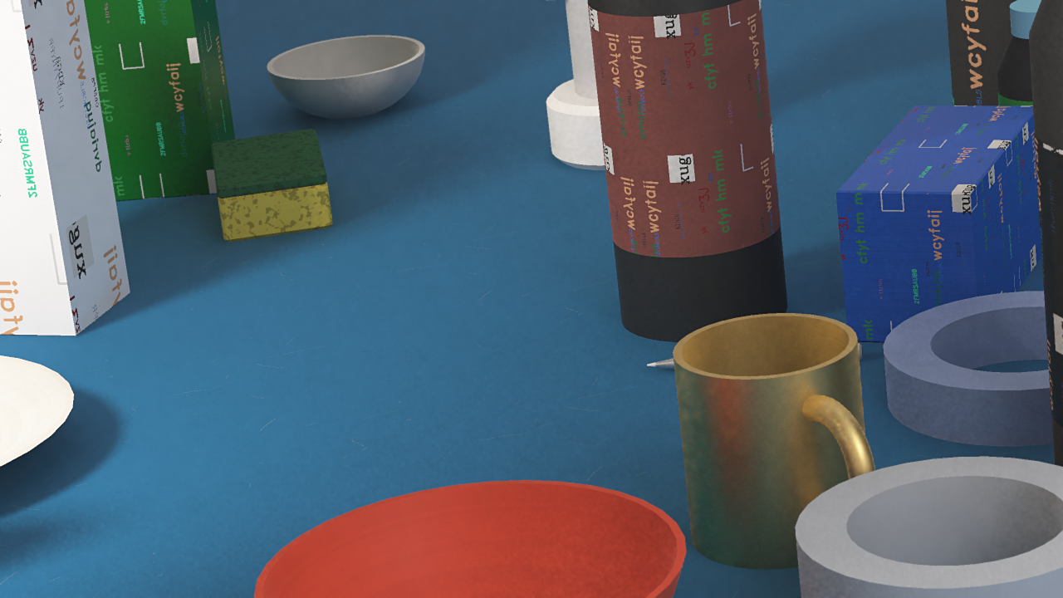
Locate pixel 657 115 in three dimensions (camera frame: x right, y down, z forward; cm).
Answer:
(5.5, -8.0, 142.5)

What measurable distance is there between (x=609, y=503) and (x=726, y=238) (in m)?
0.286

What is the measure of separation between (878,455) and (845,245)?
139mm

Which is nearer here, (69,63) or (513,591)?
(513,591)

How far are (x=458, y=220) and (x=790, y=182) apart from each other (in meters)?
0.169

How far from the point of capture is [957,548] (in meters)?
1.171

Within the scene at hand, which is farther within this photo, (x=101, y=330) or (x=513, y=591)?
(x=101, y=330)

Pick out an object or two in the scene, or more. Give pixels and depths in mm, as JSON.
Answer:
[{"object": "mug", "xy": [766, 430], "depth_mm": 1201}, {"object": "box", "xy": [939, 214], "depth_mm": 1400}]

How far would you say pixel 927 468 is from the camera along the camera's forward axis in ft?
3.845

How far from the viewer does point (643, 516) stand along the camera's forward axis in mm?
1168

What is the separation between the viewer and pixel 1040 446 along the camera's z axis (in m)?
1.303

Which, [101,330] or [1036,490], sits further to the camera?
[101,330]

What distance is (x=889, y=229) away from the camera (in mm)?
1411

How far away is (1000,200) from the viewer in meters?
1.439

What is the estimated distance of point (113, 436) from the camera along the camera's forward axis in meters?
1.427

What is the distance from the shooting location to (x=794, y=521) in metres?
1.213

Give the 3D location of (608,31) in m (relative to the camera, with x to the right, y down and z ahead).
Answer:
(0.033, -0.116, 1.426)

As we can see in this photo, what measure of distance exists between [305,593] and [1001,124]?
46.7cm
